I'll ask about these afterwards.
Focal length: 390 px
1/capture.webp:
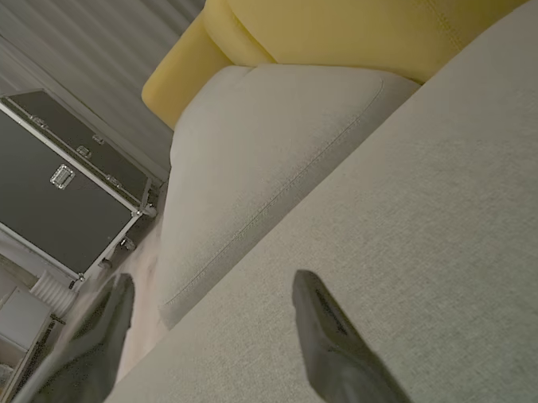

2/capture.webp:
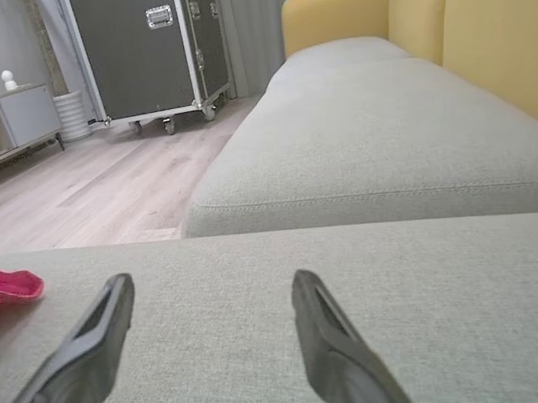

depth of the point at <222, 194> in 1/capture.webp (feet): 2.3
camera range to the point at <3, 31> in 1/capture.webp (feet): 10.1
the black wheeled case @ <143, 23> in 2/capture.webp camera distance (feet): 7.9
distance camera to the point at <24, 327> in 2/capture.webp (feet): 0.9
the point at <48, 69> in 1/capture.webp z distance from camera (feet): 10.5
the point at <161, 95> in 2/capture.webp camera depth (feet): 8.4
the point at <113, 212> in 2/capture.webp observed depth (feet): 4.9
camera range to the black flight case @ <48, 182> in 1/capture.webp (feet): 8.0
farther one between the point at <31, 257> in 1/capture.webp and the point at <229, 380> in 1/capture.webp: point at <31, 257> in 1/capture.webp
